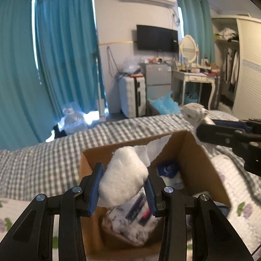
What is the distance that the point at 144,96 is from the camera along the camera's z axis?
1.617 metres

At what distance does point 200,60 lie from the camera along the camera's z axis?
1.784 meters

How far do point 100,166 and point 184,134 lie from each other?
0.670 feet

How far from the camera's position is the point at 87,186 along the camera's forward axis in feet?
0.250

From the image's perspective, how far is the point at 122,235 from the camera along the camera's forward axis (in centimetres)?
14.1

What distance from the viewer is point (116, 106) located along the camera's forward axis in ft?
6.702

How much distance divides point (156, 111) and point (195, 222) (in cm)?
147.0

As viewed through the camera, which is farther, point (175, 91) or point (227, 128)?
point (175, 91)

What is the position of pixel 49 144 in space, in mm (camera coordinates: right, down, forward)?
(-293, 48, 380)

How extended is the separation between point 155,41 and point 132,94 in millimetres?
988

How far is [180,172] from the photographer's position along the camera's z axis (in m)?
0.262

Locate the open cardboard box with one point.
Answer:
(193, 152)

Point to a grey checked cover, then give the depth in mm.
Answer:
(46,158), 323 mm

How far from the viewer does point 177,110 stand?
4.434 feet

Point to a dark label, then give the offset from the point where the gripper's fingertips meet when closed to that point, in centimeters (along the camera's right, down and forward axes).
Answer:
(133, 216), offset (1.6, 9.5, 3.1)

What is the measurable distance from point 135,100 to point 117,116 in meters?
0.484

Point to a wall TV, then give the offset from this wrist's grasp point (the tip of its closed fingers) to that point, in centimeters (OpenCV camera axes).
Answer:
[156,38], offset (44.8, -146.8, 137.0)

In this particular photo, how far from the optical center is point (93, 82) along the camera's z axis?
178.0cm

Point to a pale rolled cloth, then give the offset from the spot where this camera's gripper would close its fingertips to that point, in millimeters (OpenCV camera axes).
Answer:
[194,114], offset (78, -57, -9)

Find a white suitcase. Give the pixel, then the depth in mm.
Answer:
[133, 96], 1578 mm

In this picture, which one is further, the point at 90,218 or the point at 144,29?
the point at 144,29

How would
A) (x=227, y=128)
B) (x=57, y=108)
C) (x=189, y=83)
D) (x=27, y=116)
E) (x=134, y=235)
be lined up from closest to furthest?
(x=227, y=128)
(x=134, y=235)
(x=27, y=116)
(x=57, y=108)
(x=189, y=83)

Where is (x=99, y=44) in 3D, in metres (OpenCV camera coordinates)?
(-0.421, -1.273, 1.458)
